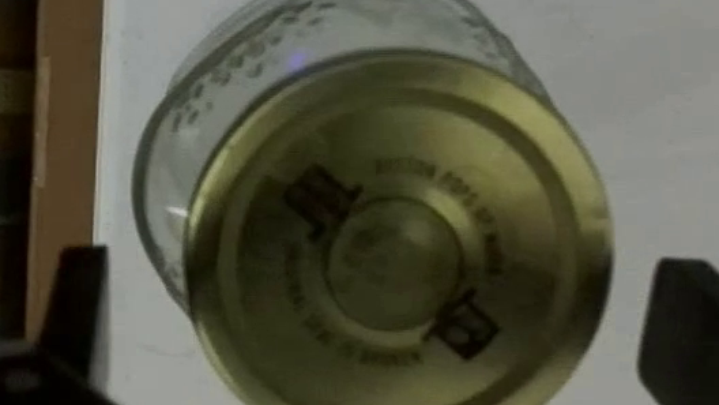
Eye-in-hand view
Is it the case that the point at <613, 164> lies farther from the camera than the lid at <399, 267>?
yes
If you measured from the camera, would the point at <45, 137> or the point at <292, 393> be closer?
the point at <292, 393>
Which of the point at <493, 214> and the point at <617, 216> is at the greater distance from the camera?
the point at <617, 216>
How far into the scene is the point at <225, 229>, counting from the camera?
6.1 inches
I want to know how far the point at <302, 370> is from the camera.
6.3 inches
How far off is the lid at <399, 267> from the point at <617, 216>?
7.8 inches
